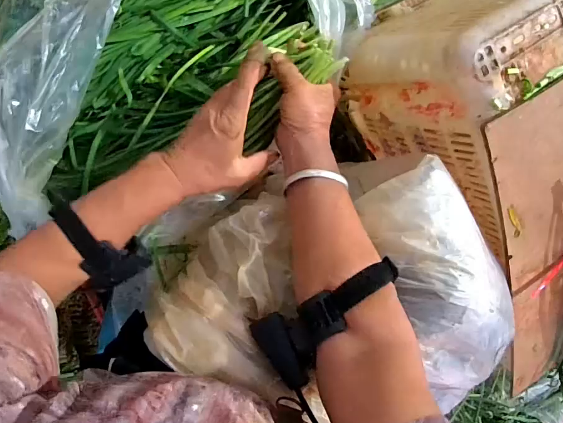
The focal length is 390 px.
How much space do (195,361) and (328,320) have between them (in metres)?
0.13

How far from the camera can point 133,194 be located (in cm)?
33.1

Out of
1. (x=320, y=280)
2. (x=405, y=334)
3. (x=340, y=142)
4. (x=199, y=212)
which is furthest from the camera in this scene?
(x=340, y=142)

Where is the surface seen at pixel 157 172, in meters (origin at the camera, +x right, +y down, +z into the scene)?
(-0.113, -0.034, 0.336)

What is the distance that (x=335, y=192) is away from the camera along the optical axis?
347 mm

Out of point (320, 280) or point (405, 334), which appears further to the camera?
point (320, 280)

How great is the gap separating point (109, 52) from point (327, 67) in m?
0.27

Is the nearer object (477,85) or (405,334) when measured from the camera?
(405,334)

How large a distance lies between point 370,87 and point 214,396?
47.3 centimetres

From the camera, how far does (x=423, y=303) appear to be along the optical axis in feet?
1.05

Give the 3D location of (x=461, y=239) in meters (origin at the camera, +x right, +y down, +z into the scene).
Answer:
(0.166, 0.030, 0.330)

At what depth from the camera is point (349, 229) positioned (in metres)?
0.33

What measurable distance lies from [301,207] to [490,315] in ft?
0.71

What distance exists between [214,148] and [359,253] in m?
0.15

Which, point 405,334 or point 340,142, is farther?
point 340,142

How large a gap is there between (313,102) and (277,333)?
0.22m

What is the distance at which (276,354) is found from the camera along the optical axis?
0.31 m

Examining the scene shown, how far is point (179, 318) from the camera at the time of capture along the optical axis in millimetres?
334

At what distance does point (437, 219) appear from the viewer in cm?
33.1

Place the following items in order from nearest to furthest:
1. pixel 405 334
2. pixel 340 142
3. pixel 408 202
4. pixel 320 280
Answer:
pixel 405 334 → pixel 320 280 → pixel 408 202 → pixel 340 142

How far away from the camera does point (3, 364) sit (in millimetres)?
162

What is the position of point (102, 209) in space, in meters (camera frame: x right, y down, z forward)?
(-0.158, 0.002, 0.317)

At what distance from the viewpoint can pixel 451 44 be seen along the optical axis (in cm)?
32.5
